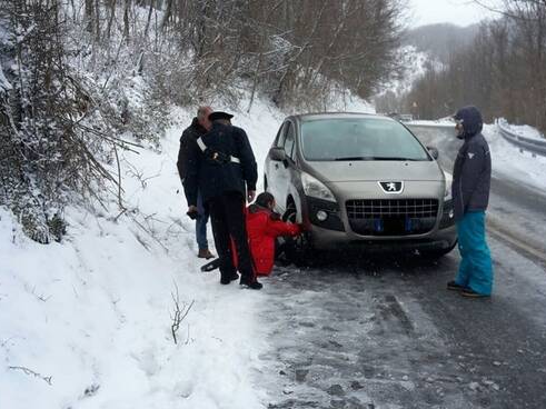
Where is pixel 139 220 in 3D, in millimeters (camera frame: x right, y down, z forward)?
(-1602, 194, 7676)

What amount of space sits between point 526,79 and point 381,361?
4203cm

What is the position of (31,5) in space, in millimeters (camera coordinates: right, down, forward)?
(-1958, -1622, 5230)

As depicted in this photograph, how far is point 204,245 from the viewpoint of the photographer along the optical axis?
7380 mm

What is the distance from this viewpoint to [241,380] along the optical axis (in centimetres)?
418

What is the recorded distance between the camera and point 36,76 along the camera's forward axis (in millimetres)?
5296

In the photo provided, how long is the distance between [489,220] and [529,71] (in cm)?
3132

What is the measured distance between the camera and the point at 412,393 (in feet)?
13.1

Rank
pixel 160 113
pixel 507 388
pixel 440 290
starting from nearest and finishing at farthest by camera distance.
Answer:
pixel 507 388
pixel 440 290
pixel 160 113

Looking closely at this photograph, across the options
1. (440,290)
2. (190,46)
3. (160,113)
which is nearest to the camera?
(440,290)

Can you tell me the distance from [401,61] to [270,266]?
4625cm

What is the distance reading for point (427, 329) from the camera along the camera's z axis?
5.13m

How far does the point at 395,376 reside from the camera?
4271 mm

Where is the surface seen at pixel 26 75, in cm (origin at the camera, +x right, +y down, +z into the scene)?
(-201, -106, 526)

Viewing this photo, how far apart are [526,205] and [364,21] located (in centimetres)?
2130

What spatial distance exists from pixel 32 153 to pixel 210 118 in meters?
1.74

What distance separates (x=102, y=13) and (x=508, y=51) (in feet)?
193

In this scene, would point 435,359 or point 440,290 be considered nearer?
point 435,359

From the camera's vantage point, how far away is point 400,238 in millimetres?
6637

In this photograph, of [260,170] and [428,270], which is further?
[260,170]

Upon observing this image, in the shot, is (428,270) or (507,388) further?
(428,270)

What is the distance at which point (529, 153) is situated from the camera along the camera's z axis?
2029 cm

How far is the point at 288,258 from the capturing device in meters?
7.43
